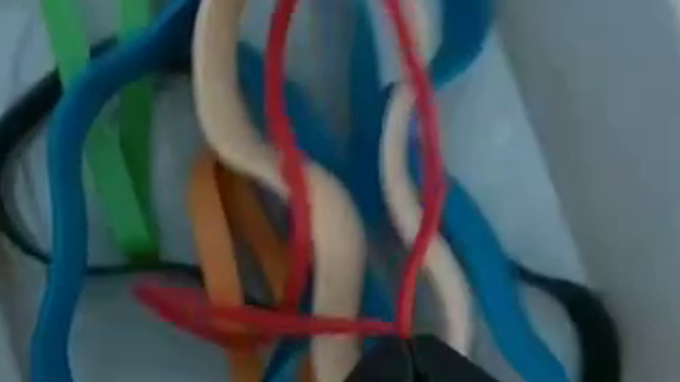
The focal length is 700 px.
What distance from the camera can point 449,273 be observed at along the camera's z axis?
134 mm

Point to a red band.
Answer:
(382,97)

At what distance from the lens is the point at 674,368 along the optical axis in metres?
0.151

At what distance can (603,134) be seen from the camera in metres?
0.149

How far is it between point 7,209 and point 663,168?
13.2cm

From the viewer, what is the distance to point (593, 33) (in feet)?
0.465

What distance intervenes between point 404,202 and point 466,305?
25 millimetres

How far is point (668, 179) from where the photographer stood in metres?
0.137

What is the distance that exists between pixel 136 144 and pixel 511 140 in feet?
0.287

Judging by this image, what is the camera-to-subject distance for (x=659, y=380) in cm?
15.6

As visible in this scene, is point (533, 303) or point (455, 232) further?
point (533, 303)

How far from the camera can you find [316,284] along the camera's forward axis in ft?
0.408

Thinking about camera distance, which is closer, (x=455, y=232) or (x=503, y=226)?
(x=455, y=232)

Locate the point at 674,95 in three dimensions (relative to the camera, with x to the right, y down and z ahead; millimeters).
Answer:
(61, -17, 129)

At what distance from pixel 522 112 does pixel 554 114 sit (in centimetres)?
1.0

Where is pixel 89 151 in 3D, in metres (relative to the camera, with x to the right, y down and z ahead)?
(-0.049, -0.008, 0.136)

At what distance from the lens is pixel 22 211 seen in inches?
5.58
